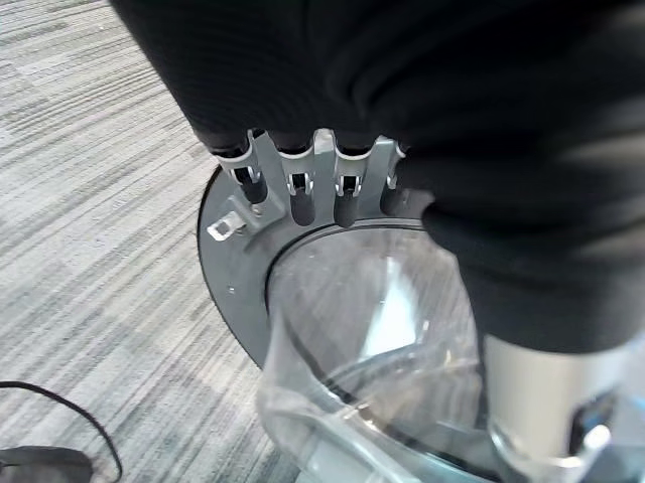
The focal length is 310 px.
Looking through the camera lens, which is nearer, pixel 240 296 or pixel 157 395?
pixel 240 296

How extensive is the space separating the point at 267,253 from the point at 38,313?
1.298 ft

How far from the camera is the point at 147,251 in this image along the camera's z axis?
1.802ft

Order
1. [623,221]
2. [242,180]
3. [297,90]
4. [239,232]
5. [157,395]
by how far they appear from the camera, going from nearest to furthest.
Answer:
[623,221], [297,90], [242,180], [239,232], [157,395]

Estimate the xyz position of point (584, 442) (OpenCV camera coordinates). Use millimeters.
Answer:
(65, 47, 80)

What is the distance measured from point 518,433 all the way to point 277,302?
0.804 ft

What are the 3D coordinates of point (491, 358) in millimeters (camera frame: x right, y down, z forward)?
(42, 26, 82)

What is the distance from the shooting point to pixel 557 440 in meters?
0.08

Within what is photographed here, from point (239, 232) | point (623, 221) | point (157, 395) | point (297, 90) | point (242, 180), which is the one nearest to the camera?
point (623, 221)

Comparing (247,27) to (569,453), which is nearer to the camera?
(247,27)

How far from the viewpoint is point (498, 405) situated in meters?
0.09

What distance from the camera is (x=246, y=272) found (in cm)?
30.9

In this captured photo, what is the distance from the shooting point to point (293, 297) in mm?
300

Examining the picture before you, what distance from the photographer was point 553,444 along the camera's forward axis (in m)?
0.08

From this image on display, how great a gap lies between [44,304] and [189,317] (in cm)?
19.9

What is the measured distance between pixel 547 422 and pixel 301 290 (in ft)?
0.76

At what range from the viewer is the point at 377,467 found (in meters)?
0.22

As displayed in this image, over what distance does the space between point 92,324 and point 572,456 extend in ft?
1.91

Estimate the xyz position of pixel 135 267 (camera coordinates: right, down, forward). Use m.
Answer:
(-0.327, 0.012, 0.533)

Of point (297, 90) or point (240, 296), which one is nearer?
point (297, 90)

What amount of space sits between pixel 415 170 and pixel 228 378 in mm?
590

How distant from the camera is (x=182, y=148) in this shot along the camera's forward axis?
0.64 meters

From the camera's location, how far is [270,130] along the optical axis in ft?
0.30
